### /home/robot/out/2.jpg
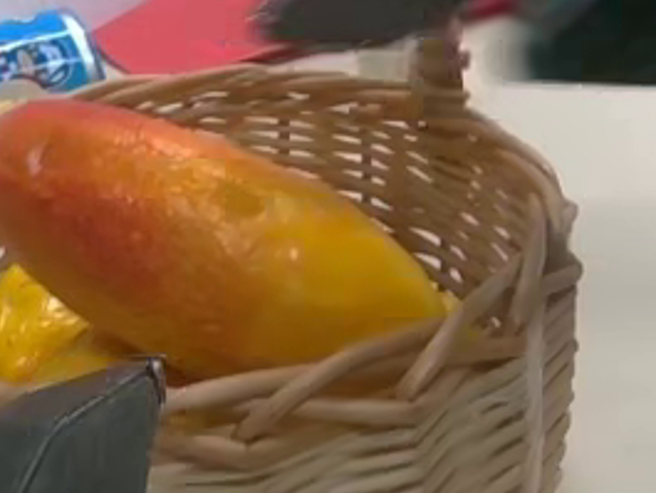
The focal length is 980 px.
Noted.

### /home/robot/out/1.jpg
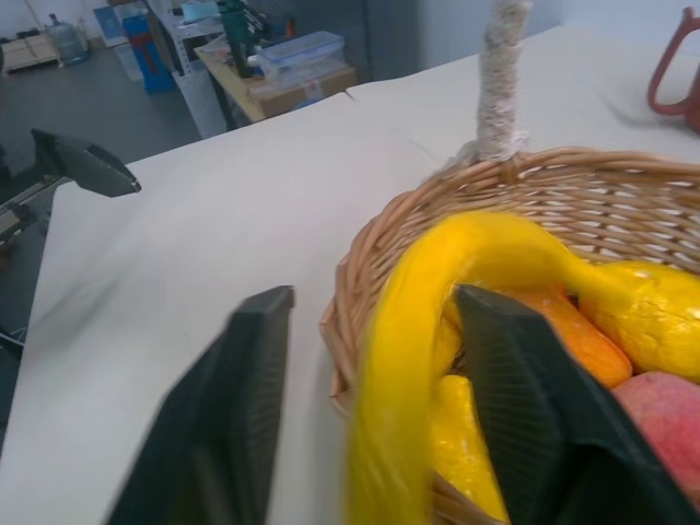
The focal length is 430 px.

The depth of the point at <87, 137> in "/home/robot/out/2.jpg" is 220 millimeters.
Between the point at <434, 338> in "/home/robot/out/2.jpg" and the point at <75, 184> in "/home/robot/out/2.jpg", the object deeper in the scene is the point at <75, 184> in "/home/robot/out/2.jpg".
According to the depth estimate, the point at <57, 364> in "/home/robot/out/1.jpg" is 294 millimeters from the camera.
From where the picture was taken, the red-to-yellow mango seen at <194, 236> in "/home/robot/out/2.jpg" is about 210 millimeters away.
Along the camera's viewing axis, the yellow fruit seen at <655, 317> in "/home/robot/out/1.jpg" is 184 millimeters out.
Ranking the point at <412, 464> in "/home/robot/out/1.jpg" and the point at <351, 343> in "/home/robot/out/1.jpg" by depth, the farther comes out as the point at <351, 343> in "/home/robot/out/1.jpg".
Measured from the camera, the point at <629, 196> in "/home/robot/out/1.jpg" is 219 millimeters away.
